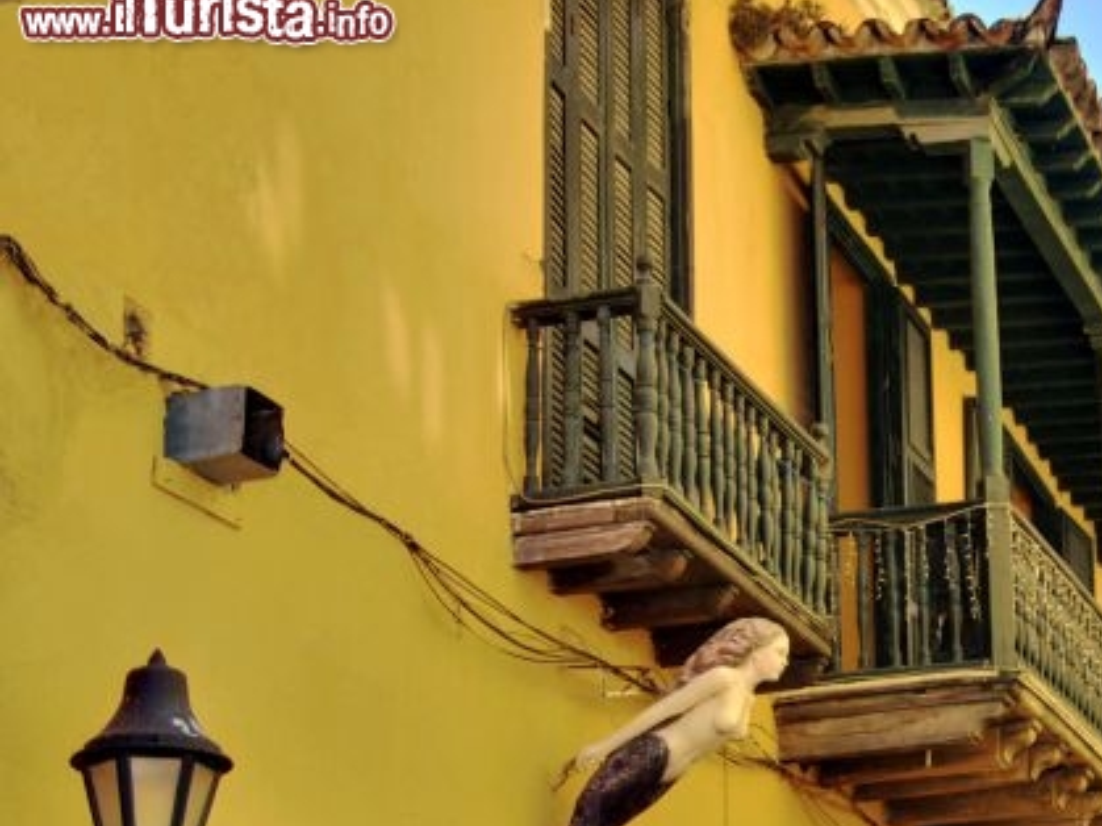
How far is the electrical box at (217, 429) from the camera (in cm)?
701.6
